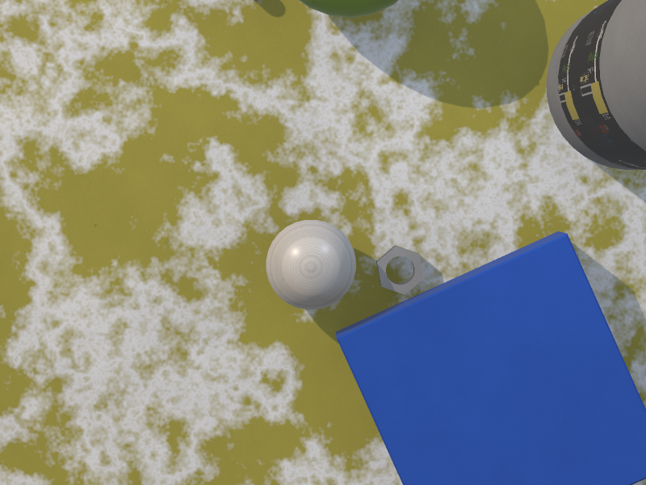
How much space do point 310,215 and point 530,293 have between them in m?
0.11

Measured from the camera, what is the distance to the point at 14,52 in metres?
0.79

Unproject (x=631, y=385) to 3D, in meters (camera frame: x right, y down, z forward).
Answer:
(0.134, 0.063, 0.761)

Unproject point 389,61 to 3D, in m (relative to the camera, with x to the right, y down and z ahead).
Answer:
(0.030, -0.081, 0.786)

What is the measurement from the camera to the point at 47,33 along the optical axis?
0.79 meters

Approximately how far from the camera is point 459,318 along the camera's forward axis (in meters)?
0.76

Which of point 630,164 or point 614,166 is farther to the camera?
point 614,166

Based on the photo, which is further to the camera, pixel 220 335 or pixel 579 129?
pixel 220 335

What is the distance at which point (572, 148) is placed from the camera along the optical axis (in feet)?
2.58

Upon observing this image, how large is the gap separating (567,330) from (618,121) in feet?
0.49

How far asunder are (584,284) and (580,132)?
0.231 ft

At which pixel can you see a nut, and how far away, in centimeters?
[415,275], 78.0 centimeters

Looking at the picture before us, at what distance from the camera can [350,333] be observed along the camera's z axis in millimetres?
760

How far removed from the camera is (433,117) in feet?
2.58

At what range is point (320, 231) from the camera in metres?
0.76

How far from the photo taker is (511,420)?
2.499ft

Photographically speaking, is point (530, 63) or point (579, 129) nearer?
point (579, 129)

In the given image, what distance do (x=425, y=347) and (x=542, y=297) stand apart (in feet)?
0.18
